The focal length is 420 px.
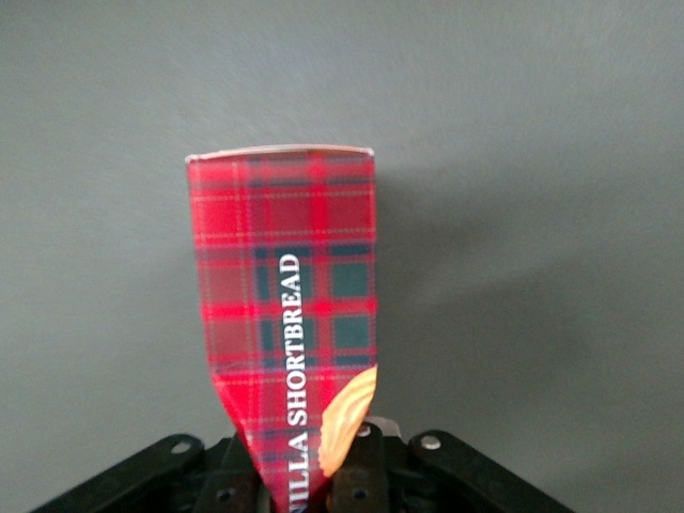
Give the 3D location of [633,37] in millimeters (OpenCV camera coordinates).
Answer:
(134, -105, 193)

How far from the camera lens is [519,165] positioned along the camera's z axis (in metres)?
0.205

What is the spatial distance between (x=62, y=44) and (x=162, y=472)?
0.212m

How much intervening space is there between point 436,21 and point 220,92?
0.358ft

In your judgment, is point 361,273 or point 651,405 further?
point 651,405

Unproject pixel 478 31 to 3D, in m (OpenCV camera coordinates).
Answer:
(0.063, -0.109, 0.195)

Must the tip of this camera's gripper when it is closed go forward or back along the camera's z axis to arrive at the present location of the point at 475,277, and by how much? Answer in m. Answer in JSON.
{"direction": "forward", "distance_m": 0.052}

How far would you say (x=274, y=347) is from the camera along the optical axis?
9.1 centimetres

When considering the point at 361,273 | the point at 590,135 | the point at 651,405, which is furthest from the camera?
the point at 651,405

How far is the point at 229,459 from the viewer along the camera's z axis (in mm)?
101

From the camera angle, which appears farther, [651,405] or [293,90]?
[651,405]

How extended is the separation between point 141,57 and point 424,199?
15.7 cm

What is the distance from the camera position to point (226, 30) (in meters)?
0.199

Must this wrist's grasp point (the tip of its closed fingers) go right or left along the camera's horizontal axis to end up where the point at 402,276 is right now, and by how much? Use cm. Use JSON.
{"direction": "right", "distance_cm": 4.2}

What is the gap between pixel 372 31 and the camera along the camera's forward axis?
7.73 inches

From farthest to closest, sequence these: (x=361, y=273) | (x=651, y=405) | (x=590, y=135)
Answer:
1. (x=651, y=405)
2. (x=590, y=135)
3. (x=361, y=273)

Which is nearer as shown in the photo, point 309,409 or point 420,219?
point 309,409

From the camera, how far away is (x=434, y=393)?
0.746 feet

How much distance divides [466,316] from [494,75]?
0.121m

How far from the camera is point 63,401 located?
0.238 metres

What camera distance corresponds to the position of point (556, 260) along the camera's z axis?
21.2 cm

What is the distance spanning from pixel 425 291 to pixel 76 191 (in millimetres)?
190

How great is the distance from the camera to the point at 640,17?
0.191 metres

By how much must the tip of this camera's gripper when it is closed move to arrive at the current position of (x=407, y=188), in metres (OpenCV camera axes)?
(0.044, -0.089, 0.045)

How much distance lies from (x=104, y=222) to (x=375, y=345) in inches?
7.41

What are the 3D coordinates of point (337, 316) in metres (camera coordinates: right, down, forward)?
(-0.002, 0.012, 0.091)

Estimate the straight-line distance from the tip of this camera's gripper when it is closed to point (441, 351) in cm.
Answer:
8.8
